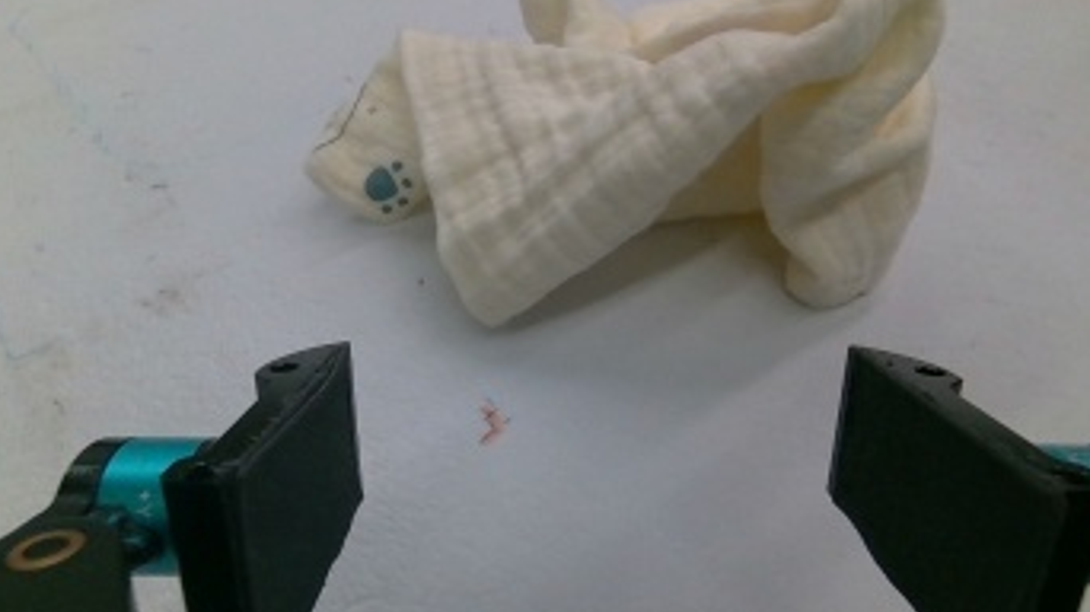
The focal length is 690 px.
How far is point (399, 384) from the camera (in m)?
0.183
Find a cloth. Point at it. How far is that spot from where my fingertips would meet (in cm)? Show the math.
Where the fingertips would meet: at (588, 399), depth ~ 11.4 cm
Cloth: at (651, 129), depth ~ 15.2 cm
Ahead = object depth - fingertip depth = 15.2 - 11.4 = 3.8 cm
Right of the fingertips ~ 1.7 cm
Down from the fingertips ~ -5.7 cm
Distance = sqrt(ahead**2 + right**2 + down**2) = sqrt(3.8**2 + 1.7**2 + (-5.7)**2) = 7.1 cm
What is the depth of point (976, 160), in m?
0.236
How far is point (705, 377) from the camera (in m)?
0.182
